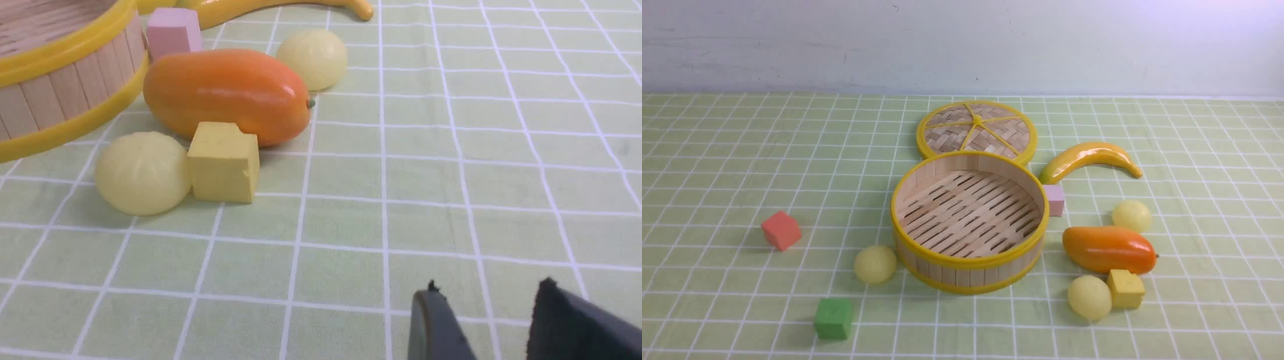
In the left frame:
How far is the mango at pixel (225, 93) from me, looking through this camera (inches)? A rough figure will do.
Its depth is about 12 in.

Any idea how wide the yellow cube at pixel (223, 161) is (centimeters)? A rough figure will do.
4 cm or so.

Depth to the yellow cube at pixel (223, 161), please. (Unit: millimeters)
Depth: 287 mm.

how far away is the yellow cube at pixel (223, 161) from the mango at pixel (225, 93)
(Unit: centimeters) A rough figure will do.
About 5 cm, straight-line.

